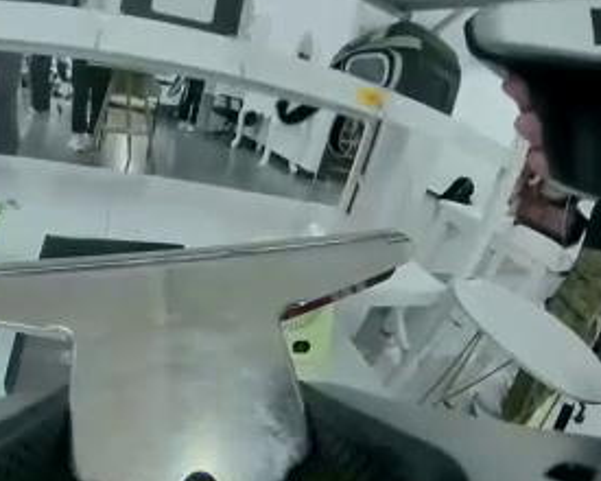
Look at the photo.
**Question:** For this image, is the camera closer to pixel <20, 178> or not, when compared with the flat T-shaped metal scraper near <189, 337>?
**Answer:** no

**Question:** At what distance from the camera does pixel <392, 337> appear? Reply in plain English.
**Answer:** It's about 168.2 cm away.

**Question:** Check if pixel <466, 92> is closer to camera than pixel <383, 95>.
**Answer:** no

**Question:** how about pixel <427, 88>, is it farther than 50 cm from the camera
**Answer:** yes

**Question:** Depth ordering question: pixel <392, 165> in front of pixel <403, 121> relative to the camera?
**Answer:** no

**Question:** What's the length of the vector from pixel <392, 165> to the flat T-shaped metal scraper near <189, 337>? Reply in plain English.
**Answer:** roughly 135.8 cm

